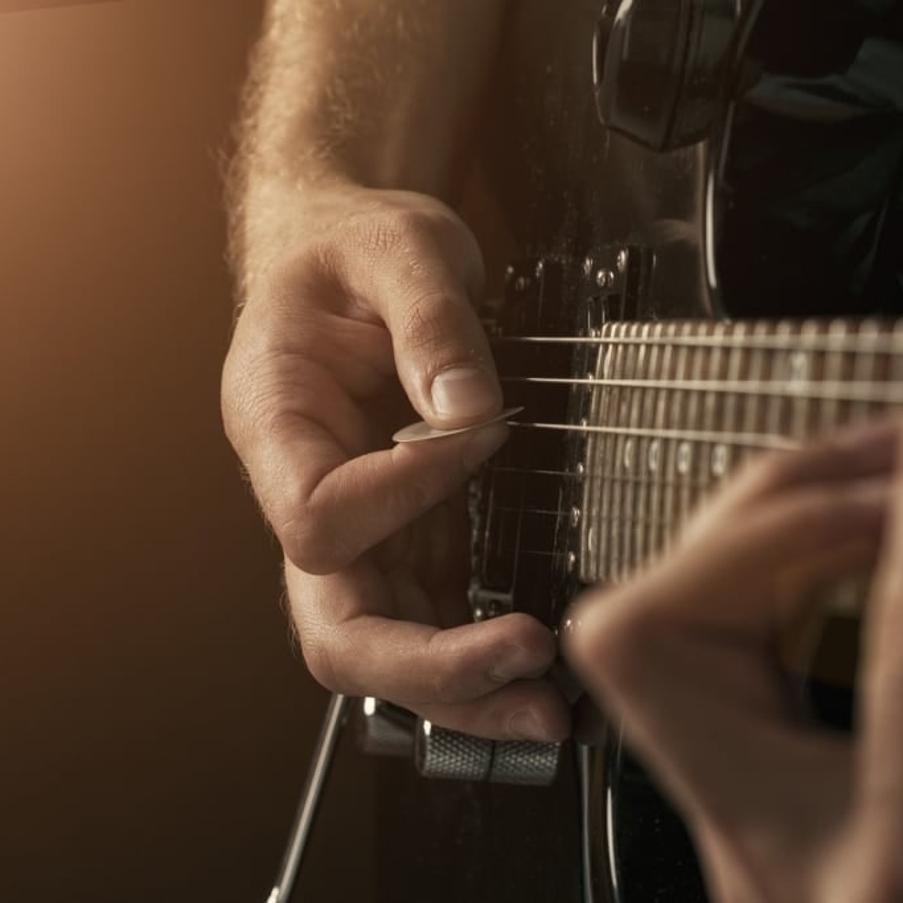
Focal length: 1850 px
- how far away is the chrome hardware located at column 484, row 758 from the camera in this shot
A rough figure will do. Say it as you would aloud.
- three hundred ninety-six millimetres
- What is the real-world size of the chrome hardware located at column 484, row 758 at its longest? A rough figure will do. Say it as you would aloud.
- thirty-one millimetres
